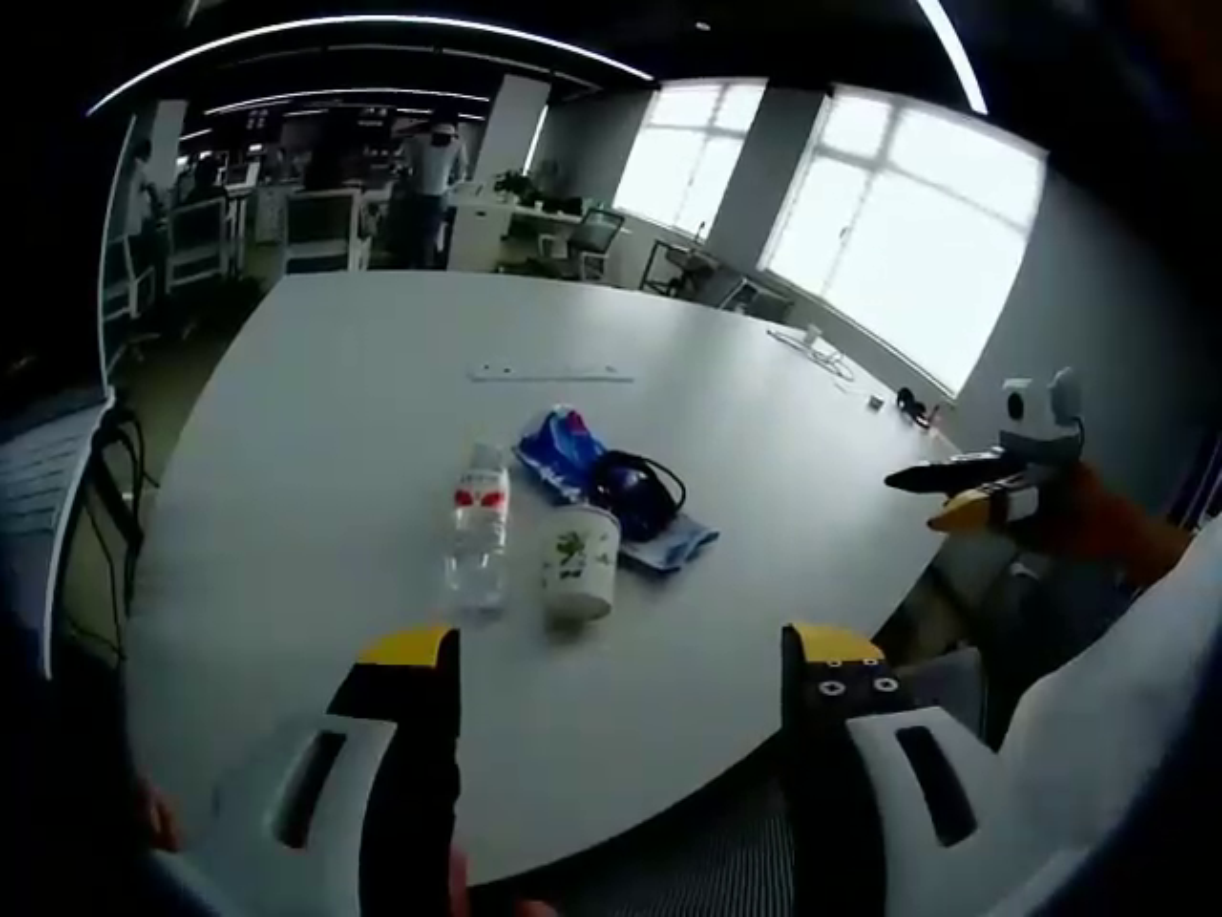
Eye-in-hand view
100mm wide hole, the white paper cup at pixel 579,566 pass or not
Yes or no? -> yes
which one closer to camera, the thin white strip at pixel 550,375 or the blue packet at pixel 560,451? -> blue packet
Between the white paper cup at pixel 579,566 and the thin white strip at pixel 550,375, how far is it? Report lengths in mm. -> 411
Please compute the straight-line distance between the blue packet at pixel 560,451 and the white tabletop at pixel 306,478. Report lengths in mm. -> 282
